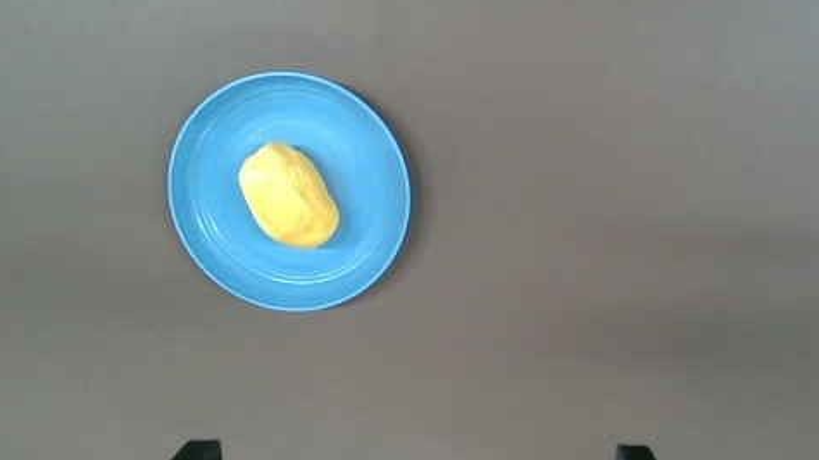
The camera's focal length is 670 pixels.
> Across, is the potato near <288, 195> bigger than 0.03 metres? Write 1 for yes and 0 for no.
1
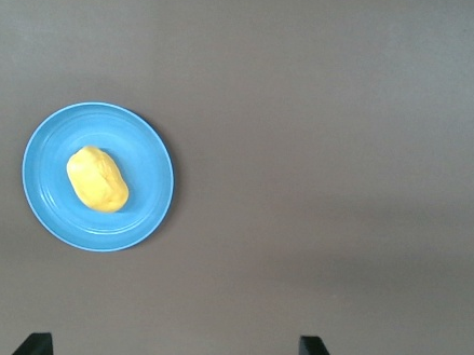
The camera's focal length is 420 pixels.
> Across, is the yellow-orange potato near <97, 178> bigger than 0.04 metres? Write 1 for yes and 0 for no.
1
